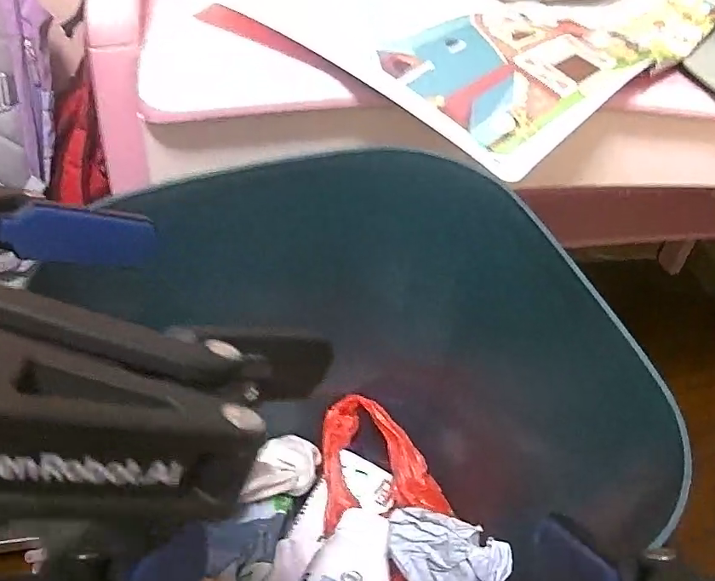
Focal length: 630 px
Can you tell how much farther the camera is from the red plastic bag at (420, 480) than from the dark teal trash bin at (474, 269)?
Seen from the camera, the red plastic bag at (420, 480) lies further off than the dark teal trash bin at (474, 269) by about 3.0 inches.
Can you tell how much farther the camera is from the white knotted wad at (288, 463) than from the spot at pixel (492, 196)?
Seen from the camera, the white knotted wad at (288, 463) lies further off than the spot at pixel (492, 196) by about 4.6 inches.
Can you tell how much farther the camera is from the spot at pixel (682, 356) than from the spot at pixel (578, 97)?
Seen from the camera, the spot at pixel (682, 356) lies further off than the spot at pixel (578, 97) by about 34.2 inches.
